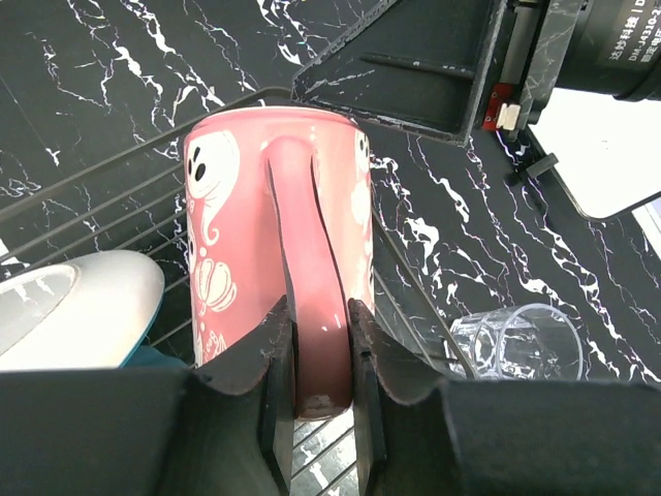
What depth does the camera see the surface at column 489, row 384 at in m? about 0.034 metres
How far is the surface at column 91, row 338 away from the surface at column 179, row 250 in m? about 0.181 metres
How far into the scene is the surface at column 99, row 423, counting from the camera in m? about 0.031 metres
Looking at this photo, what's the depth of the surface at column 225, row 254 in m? about 0.153 metres
